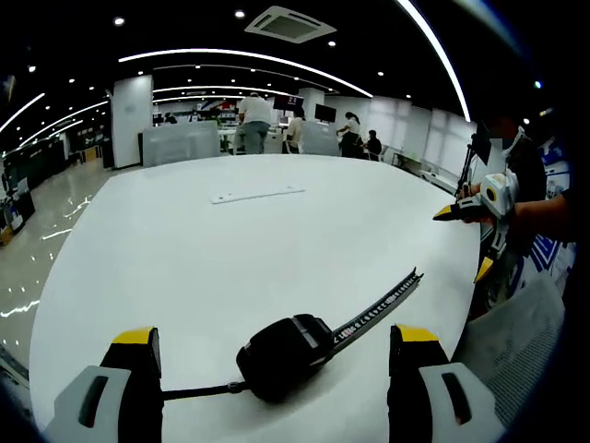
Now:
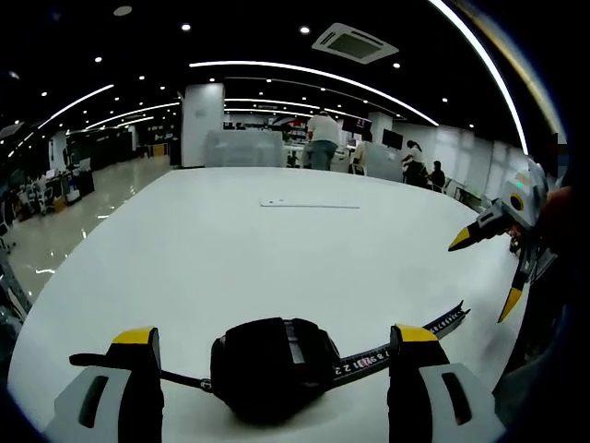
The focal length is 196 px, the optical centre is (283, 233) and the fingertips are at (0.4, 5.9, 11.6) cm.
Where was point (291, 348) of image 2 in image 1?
[305, 337]
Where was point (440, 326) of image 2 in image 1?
[400, 291]
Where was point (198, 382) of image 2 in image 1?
[225, 387]
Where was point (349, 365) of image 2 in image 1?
[337, 337]
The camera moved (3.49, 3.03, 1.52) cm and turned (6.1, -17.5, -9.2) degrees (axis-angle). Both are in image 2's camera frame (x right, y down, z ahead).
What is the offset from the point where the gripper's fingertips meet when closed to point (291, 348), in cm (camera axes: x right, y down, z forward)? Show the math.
Same point in image 1: (305, 337)
Lens distortion: significant, but it mostly cancels in the depth
Corrected for the turn = (305, 337) rotated by (-6.1, 17.5, 9.2) degrees = (351, 383)
Parallax in x = 351 - 291 = 60 px
Pixels from centre = 351 - 283 = 68 px
Depth = (focal length × move right - pixels from centre × move ahead) / parallax = (196 × 3.49 - 68 × 1.52) / 60 = (684.04 - 103.36) / 60 = 580.68 / 60 = 9.7 cm
Right of the camera ≈ 0.4 cm
Down from the camera ≈ 6.5 cm
Offset = (right, down, depth) - fingertips = (0.4, 6.5, 9.7) - (0.4, 5.9, 11.6) = (0.0, 0.6, -1.9) cm
Is that point where the fingertips would close? yes
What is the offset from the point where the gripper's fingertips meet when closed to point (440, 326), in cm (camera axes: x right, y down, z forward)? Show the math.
Same point in image 1: (400, 291)
Lens distortion: too large to triangulate
Estimated depth ≈ 17.8 cm
Right of the camera ≈ 21.0 cm
Down from the camera ≈ 12.4 cm
Offset = (right, down, depth) - fingertips = (21.0, 12.4, 17.8) - (0.4, 5.9, 11.6) = (20.6, 6.5, 6.2) cm
Is that point where the fingertips would close? no
